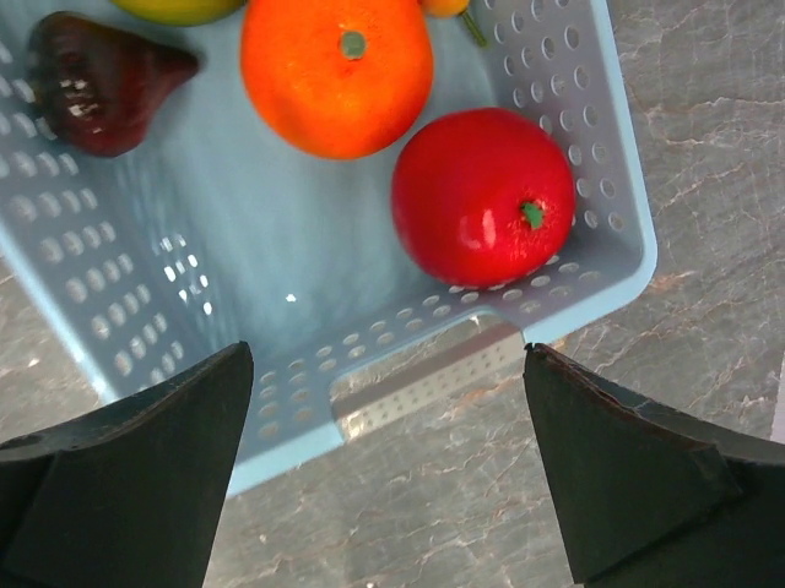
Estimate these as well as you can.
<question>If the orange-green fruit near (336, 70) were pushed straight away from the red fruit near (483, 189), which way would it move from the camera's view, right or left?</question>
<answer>left</answer>
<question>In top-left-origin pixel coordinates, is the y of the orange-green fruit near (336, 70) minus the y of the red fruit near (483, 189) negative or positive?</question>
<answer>negative</answer>
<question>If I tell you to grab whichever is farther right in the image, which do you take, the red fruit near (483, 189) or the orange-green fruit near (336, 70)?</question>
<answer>the red fruit</answer>
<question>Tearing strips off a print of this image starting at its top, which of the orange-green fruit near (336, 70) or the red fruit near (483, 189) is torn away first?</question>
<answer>the orange-green fruit</answer>
